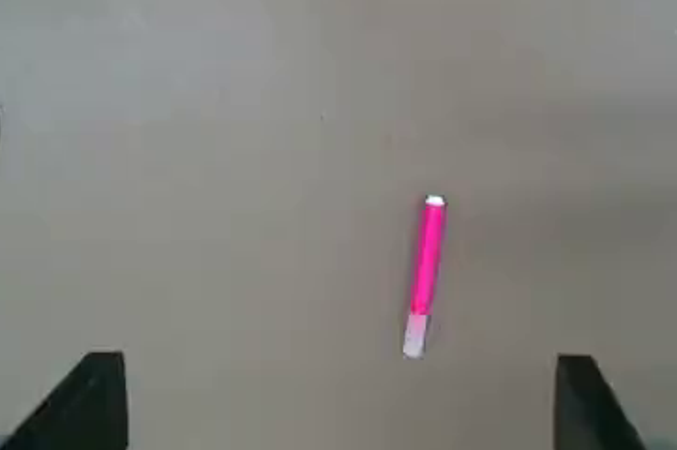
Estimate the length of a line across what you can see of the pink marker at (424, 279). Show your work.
Physical size ≈ 13.5 cm
Edges: (413, 357), (437, 196)
Size in pixels = √((437 − 413)² + (357 − 196)²) = 163 px
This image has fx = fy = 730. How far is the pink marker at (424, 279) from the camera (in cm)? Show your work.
Depth = focal length × physical size / size in pixels = 730 × 13.5 / 163 = 60.5 cm
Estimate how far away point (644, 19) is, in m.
0.589
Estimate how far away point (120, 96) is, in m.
0.588
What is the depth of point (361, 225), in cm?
59.8
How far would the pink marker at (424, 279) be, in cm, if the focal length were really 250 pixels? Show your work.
Depth = focal length × physical size / size in pixels = 250 × 13.5 / 163 = 20.7 cm
